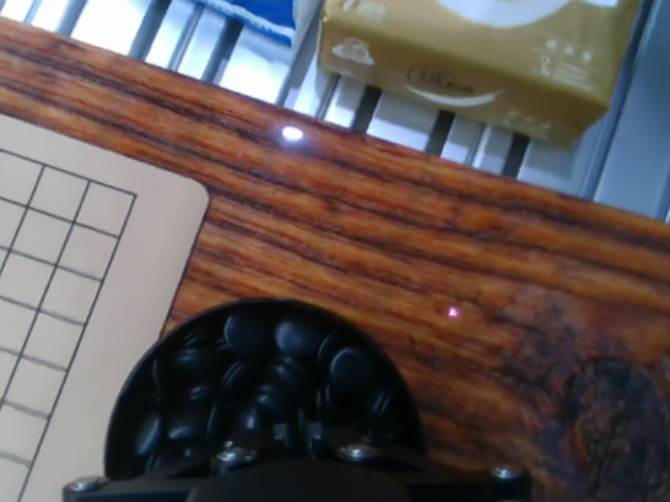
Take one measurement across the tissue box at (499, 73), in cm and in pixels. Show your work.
True span ≈ 12.5 cm
Edge pixels: (340, 73), (618, 73)
Span in pixels = 618 − 340 = 278 px
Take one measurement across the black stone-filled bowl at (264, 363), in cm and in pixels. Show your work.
True span ≈ 11.3 cm
Edge pixels: (119, 396), (397, 371)
Span in pixels = √((397 − 119)² + (396 − 371)²) = 279 px
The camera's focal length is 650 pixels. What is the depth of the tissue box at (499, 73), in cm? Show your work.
Depth = focal length × true span / span in pixels = 650 × 12.5 / 278 = 29.2 cm
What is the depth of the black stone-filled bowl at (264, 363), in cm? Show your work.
Depth = focal length × true span / span in pixels = 650 × 11.3 / 279 = 26.3 cm
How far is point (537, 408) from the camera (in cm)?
31.3
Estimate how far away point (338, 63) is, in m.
0.316
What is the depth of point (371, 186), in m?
0.328
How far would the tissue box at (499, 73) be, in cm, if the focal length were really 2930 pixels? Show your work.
Depth = focal length × true span / span in pixels = 2930 × 12.5 / 278 = 131.7 cm
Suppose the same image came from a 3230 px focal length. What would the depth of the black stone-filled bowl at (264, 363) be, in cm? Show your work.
Depth = focal length × true span / span in pixels = 3230 × 11.3 / 279 = 130.8 cm
